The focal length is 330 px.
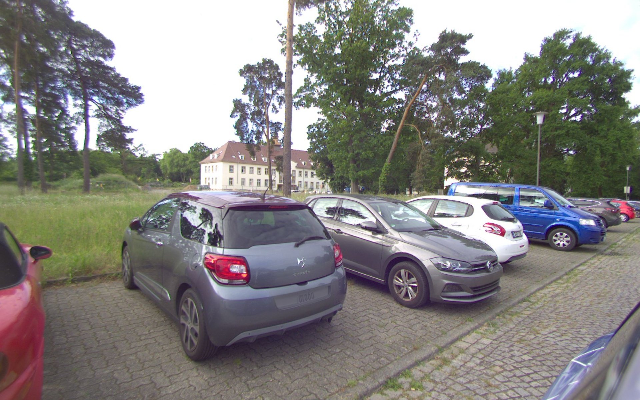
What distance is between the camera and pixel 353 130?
41439mm

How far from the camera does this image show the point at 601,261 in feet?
27.6

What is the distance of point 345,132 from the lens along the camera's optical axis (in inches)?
1652

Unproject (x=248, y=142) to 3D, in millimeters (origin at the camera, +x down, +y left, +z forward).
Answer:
(-8330, 10753, 52879)

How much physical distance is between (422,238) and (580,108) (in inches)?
2457

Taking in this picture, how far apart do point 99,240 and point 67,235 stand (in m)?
0.84

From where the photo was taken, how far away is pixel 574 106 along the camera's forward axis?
154ft

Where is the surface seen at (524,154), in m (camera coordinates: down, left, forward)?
(-5.69, -29.49, 46.66)

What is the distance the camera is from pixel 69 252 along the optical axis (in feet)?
18.6

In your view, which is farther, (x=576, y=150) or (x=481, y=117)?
(x=576, y=150)

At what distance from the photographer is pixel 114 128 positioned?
39.7 m

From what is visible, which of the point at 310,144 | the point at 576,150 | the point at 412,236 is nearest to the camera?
the point at 412,236

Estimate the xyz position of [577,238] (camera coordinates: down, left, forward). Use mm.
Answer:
(1209, -7689, 9720)

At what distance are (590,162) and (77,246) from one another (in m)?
71.8

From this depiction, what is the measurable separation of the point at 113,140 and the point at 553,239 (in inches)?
1718

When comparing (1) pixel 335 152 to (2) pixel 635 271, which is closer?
(2) pixel 635 271

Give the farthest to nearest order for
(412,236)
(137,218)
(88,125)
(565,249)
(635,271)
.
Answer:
(88,125) > (565,249) > (635,271) > (412,236) > (137,218)

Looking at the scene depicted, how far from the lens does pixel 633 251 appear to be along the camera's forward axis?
995cm

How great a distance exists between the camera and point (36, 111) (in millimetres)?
34551

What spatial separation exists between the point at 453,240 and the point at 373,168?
38873 mm

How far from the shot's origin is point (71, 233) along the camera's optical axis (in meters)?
6.90

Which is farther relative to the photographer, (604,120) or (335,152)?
(604,120)

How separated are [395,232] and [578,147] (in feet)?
198
